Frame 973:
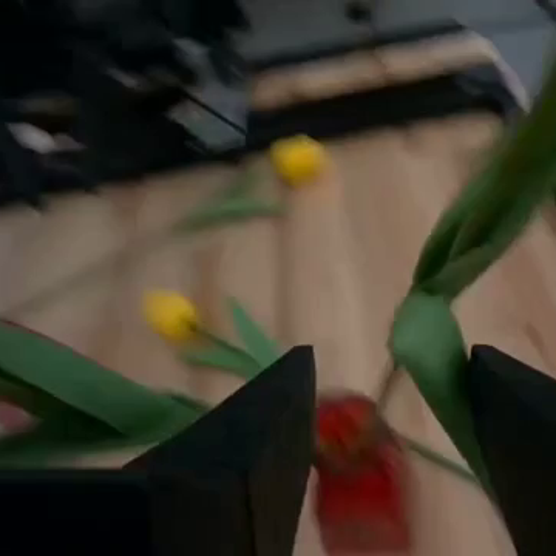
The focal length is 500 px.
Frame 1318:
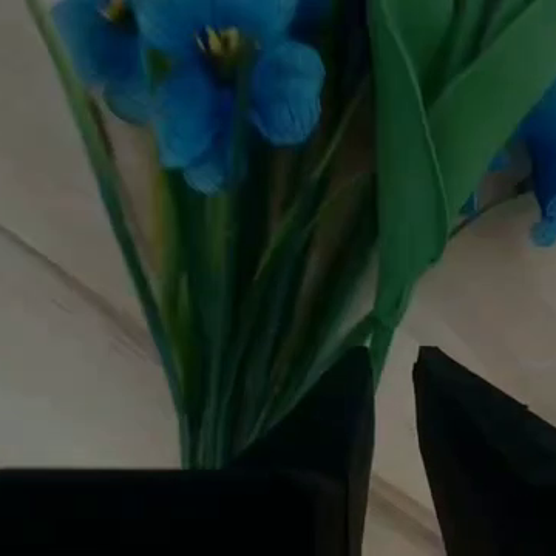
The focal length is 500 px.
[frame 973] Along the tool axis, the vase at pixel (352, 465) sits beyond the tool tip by 90 mm.
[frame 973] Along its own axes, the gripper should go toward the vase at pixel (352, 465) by 9 mm left and 106 mm down.
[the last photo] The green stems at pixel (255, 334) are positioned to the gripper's left.
